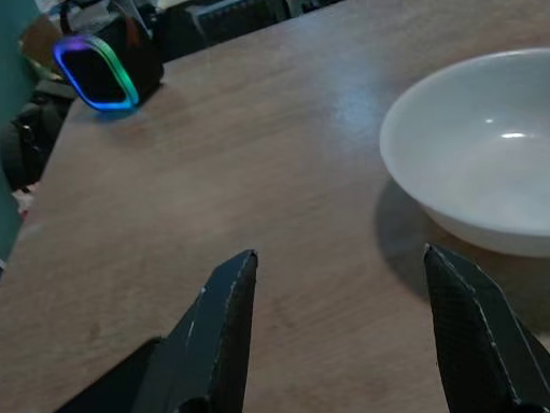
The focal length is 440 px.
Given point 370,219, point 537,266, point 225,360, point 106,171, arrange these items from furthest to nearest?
1. point 106,171
2. point 370,219
3. point 537,266
4. point 225,360

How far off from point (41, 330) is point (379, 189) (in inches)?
8.69

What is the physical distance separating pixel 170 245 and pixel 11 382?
0.11 m

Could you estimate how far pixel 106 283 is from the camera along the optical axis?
28.9cm

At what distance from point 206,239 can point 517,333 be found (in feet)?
0.77

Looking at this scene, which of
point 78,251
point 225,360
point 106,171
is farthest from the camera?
point 106,171

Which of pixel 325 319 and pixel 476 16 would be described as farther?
pixel 476 16

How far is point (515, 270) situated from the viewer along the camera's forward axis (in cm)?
19.9

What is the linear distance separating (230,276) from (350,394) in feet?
0.40

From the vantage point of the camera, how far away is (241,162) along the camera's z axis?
342 mm

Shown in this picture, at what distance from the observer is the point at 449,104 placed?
10.08 inches

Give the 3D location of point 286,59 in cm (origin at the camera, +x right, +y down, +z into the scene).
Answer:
(1.3, -14.9, 45.3)

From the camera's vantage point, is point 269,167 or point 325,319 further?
point 269,167

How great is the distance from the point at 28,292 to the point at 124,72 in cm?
23.7

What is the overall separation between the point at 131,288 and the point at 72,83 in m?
0.30

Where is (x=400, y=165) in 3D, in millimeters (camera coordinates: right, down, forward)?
(65, -21, 225)

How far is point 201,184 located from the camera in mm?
338

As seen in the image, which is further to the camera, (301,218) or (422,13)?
(422,13)

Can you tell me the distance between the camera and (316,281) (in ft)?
0.77

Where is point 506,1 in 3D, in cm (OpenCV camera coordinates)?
(21.5, -19.0, 40.0)

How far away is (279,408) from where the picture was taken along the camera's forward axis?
0.626 feet

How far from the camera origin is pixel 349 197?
0.27m

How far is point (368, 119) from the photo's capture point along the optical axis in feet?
1.08
